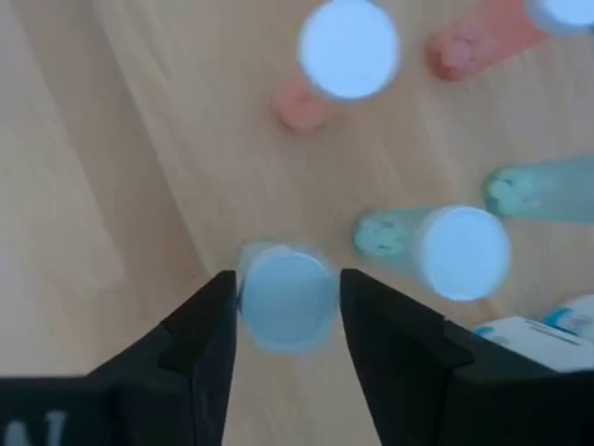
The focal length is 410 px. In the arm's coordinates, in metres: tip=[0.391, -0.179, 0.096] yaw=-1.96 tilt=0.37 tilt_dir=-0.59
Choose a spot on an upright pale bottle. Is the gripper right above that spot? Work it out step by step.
Upright pale bottle: pixel (286, 301)
Spot straight below the gripper: (292, 291)
Error right in the picture ≈ -0.002 m
Error up in the picture ≈ -0.002 m
Picture right, in the arm's axes = (cos(yaw), sin(yaw)) = (cos(-1.96), sin(-1.96)) = (-0.379, -0.925)
Picture up, in the arm's axes = (-sin(yaw), cos(yaw)) = (0.925, -0.379)
Move = error right × picture right + error up × picture up = -0.002 × (-0.379, -0.925) + (-0.002) × (0.925, -0.379) = (-0.001, 0.003) m
Goal = tip + move = (0.391, -0.179) + (-0.001, 0.003) = (0.390, -0.176) m
Length of the move = √((-0.001)² + 0.003²) = 0.003 m
Lined up (within 0.02 m)? 0.003 < 0.02, so yes
